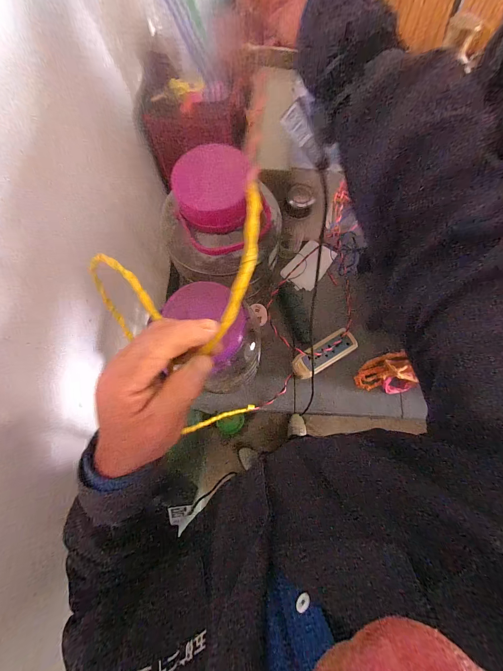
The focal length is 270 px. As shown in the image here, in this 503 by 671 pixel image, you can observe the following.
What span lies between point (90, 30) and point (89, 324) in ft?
1.397

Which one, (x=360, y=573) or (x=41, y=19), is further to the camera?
(x=41, y=19)

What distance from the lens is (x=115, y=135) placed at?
46.4 cm

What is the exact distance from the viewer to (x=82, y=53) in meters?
0.379

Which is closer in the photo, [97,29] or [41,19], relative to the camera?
[41,19]

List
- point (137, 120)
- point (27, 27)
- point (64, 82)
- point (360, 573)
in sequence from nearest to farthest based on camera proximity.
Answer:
point (360, 573) → point (27, 27) → point (64, 82) → point (137, 120)

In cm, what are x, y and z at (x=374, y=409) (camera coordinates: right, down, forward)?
(30.0, 18.1, 65.9)

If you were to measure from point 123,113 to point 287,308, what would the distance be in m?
0.516

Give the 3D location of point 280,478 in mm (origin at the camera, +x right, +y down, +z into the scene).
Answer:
(37, 183, 345)

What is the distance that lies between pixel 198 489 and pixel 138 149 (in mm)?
691

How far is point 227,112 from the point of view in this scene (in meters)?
0.517

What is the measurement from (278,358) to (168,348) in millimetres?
516

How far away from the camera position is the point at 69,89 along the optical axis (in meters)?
0.364

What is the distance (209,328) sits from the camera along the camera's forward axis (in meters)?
0.182

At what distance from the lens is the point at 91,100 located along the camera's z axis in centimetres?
40.7

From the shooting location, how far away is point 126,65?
1.585ft

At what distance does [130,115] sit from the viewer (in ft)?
1.641

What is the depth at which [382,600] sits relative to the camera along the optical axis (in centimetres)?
25.4

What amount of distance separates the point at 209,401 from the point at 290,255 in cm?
45.0

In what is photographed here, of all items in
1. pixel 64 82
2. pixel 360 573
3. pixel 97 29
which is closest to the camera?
pixel 360 573

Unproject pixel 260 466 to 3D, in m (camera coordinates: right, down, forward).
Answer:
(0.012, 0.178, 0.365)

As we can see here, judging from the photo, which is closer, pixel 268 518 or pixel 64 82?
pixel 268 518

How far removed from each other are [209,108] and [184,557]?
700mm
